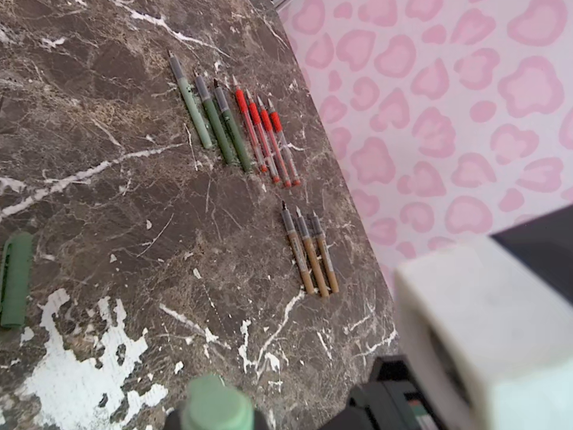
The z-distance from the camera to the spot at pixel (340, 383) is 54.7 cm.
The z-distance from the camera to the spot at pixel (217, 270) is 41.1 cm.
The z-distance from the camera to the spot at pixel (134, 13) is 43.2 cm.
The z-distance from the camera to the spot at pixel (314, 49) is 84.6 cm.
